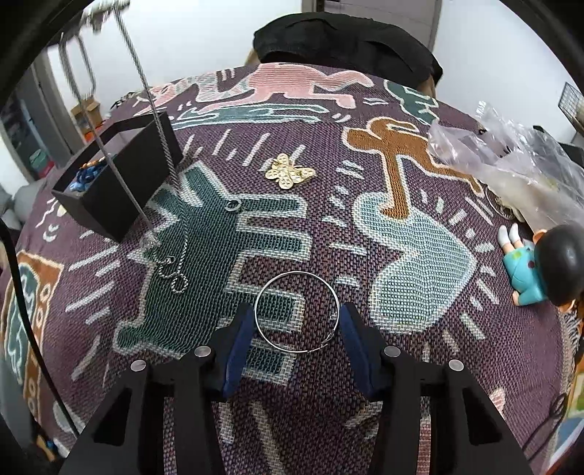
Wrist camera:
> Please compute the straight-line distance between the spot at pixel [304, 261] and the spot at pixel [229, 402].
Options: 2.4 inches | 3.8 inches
3.8 inches
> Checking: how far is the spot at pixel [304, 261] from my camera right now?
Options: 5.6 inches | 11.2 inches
5.6 inches
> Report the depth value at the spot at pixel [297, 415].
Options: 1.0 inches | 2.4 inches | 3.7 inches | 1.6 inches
3.7 inches
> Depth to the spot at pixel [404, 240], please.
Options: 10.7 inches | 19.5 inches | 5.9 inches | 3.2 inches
5.9 inches
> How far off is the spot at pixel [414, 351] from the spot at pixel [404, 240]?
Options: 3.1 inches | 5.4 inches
3.1 inches
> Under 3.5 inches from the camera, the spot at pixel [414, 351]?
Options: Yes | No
No
